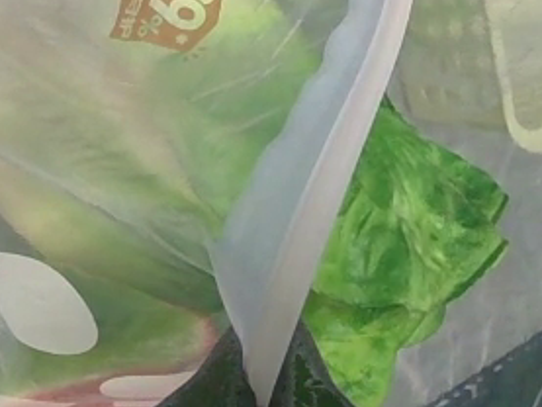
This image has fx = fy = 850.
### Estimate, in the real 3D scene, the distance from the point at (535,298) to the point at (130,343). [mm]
357 mm

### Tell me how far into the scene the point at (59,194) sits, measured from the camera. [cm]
17.6 cm

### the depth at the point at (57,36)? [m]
0.166 m

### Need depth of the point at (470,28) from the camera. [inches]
14.0 in

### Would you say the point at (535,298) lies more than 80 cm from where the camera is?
no

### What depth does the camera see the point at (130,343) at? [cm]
18.9 cm

